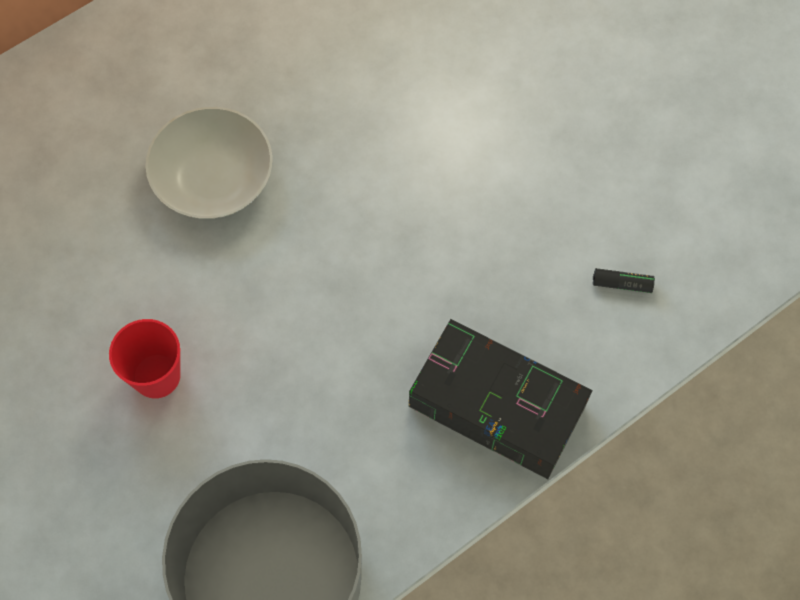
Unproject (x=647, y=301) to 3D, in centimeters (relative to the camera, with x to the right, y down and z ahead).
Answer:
(29.3, 0.2, 153.0)

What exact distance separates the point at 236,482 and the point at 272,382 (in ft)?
0.50

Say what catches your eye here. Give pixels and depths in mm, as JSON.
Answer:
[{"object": "battery", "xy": [623, 280], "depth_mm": 1519}, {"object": "cup", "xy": [147, 357], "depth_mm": 1496}]

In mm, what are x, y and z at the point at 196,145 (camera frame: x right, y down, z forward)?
(-251, -191, 1599)

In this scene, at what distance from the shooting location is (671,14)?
168.7 cm

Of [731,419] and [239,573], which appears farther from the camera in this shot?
[731,419]

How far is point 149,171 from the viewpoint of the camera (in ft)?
5.08

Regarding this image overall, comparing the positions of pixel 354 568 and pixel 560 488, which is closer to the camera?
pixel 354 568

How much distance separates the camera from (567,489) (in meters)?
2.39

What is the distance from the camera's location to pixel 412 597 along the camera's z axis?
230.8 cm

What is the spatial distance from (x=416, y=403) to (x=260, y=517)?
0.699ft

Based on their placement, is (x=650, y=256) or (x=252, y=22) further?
(x=252, y=22)

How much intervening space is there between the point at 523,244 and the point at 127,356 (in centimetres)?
48.4

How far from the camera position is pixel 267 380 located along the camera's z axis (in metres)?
1.49

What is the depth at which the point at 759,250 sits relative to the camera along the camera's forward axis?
1.56 meters

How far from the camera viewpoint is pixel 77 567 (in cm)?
140.6

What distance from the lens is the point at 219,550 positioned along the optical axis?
1.41 m

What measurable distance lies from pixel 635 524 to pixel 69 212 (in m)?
1.26
